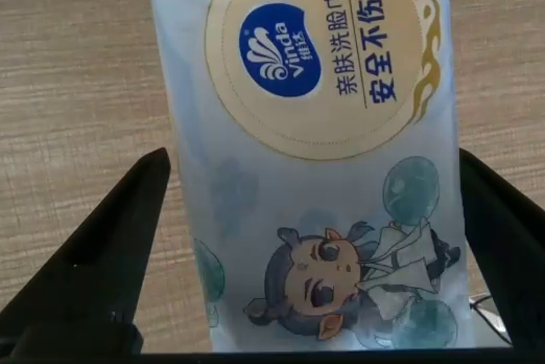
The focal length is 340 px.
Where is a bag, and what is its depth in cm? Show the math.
Position in the image: (309, 70)
Edge pixels: (180, 176), (457, 156)
Size in the image = √((457 − 180)² + (176 − 156)²) = 278 px
True size ≈ 7.5 cm
Distance from the camera = focal length × true size ÷ size in the image = 340 × 7.5 ÷ 278 = 9.2 cm
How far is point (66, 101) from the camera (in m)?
0.17
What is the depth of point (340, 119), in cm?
8.6
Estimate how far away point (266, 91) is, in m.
0.09
